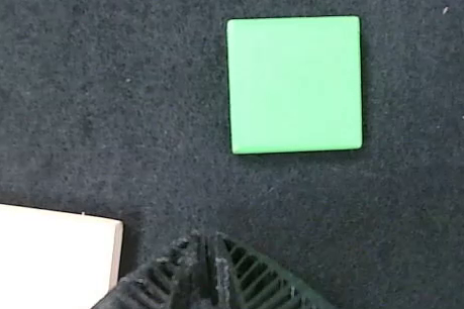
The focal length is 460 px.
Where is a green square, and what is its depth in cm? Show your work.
Pixel: (294, 84)
Edge pixels: (293, 17), (296, 151)
Apparent span = sqrt((296 - 293)^2 + (151 - 17)^2) = 134 px
True span: about 3.6 cm
Distance = focal length * true span / apparent span = 460 * 3.6 / 134 = 12.4 cm
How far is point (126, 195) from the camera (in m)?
0.135
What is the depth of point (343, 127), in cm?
12.5
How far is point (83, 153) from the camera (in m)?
0.134
